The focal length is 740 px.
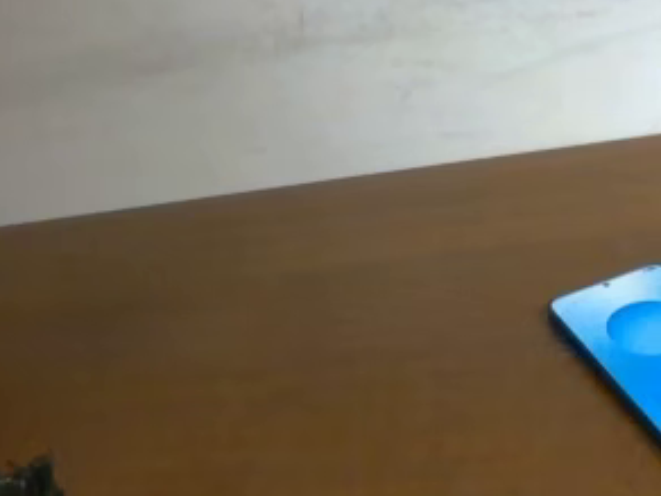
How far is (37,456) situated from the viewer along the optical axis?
1.356 ft

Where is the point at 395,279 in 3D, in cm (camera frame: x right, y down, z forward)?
(4.3, 2.1, 48.2)

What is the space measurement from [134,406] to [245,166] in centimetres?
28.7

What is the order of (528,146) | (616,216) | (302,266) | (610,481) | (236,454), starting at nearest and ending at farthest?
(610,481)
(236,454)
(616,216)
(302,266)
(528,146)

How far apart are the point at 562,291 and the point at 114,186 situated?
1.455ft

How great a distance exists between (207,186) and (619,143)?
1.186ft

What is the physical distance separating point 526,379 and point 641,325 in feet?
0.220

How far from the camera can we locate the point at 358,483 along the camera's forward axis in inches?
13.16

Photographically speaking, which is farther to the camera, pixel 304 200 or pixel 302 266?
pixel 304 200

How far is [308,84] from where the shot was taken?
615 mm

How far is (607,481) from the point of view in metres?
0.297

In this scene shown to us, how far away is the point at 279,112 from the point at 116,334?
234mm

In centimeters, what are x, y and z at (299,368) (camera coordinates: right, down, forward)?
(-1.6, 6.8, 42.3)

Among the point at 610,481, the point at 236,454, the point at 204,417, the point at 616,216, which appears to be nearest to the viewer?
the point at 610,481

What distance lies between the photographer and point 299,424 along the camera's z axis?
1.252 feet

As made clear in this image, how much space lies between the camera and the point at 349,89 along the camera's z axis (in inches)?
24.00

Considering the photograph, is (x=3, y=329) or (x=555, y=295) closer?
(x=555, y=295)

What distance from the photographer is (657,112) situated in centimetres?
56.4

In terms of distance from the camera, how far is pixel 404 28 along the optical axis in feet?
1.886

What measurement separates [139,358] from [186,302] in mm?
61

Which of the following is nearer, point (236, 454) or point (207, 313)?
point (236, 454)

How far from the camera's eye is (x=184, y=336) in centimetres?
48.5

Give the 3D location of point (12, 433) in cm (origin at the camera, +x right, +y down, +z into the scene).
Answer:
(-18.0, 10.6, 43.9)
